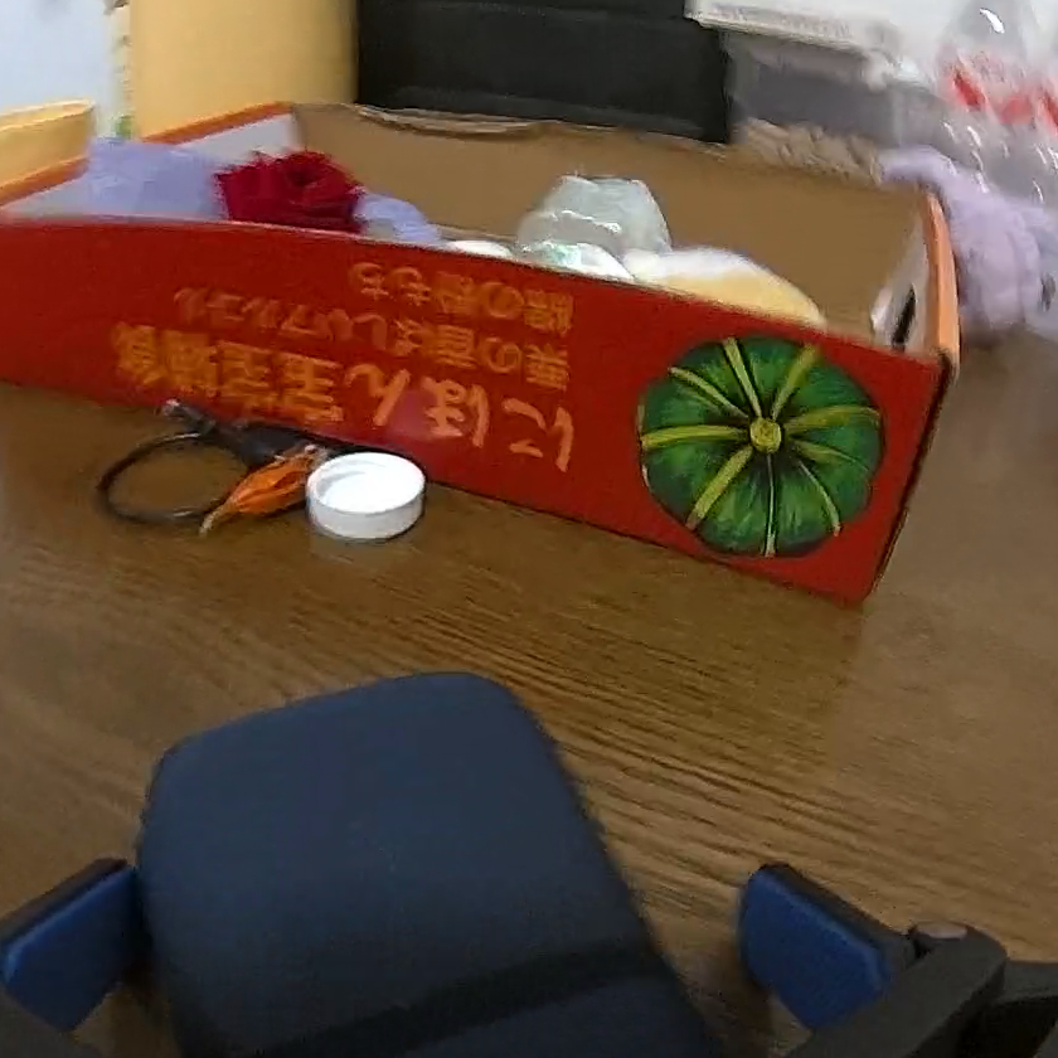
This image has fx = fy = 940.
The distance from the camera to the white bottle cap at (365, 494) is 9.6 inches.
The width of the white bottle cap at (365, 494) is 1.2 inches.
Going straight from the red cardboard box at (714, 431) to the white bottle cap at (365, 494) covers 3.6 inches.
